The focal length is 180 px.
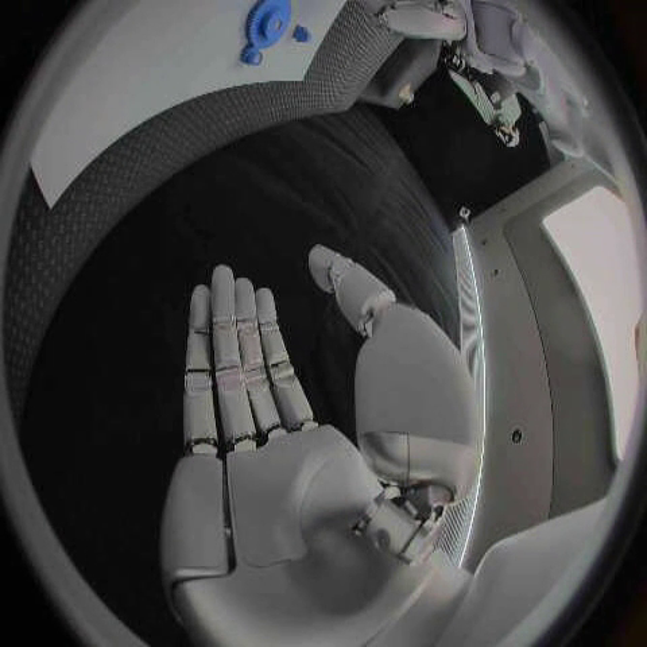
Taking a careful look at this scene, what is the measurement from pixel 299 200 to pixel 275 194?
5.05 inches

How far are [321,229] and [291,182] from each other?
25.4 cm

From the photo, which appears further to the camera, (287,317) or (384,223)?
(384,223)

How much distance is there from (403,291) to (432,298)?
480mm

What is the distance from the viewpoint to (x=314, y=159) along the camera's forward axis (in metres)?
0.951

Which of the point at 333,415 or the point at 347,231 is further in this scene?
the point at 347,231

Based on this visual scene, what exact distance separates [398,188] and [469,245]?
172.3 cm

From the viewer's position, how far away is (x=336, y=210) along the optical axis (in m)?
0.930

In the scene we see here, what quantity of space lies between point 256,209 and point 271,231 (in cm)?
9.9

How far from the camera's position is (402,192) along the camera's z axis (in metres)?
1.624

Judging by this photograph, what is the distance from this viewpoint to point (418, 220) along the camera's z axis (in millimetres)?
1668

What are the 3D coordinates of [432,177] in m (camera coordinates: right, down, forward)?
(1.817, -1.894, 2.222)

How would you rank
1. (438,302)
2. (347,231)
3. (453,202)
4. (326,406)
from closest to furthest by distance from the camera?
(326,406) < (347,231) < (438,302) < (453,202)

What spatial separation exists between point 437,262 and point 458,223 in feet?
5.439

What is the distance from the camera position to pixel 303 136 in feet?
3.149

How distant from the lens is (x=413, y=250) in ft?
4.514

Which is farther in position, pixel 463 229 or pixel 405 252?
pixel 463 229

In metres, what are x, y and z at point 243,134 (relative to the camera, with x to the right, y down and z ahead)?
(-0.133, -0.270, 0.238)

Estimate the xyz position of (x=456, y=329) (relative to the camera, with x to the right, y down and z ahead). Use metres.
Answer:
(1.463, 0.043, 1.613)

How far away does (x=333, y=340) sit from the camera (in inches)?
27.79

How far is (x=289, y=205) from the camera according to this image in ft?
2.479

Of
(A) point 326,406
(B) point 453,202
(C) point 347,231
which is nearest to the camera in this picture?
(A) point 326,406

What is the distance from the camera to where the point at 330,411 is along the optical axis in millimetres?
618
